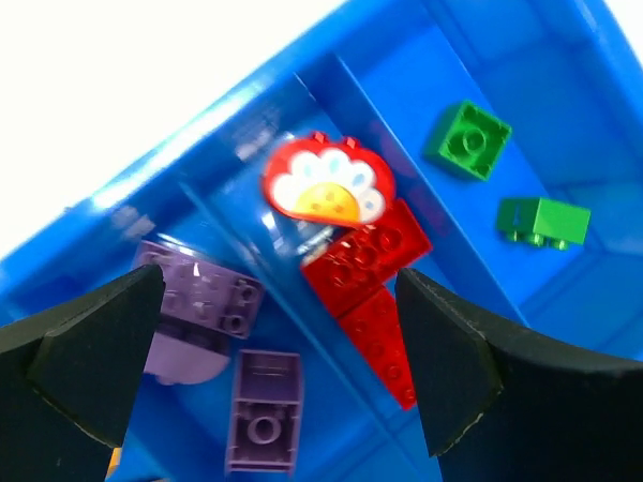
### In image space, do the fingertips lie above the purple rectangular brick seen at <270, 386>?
Yes.

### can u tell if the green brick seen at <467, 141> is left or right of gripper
Right.

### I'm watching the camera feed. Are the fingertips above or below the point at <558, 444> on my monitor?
Above.

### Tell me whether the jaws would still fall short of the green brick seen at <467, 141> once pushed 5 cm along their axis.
Yes.

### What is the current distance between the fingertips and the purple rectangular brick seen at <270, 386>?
About 2.9 in.

